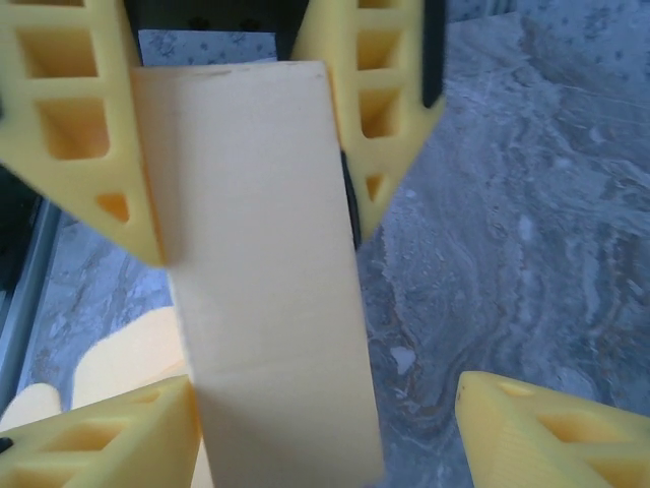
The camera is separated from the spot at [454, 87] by 21.0 inches.
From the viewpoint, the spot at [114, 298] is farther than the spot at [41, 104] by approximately 11.4 inches.
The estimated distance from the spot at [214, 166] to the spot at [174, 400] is 1.9 inches.
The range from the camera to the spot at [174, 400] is 3.1 inches.
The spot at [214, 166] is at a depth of 3.2 inches.
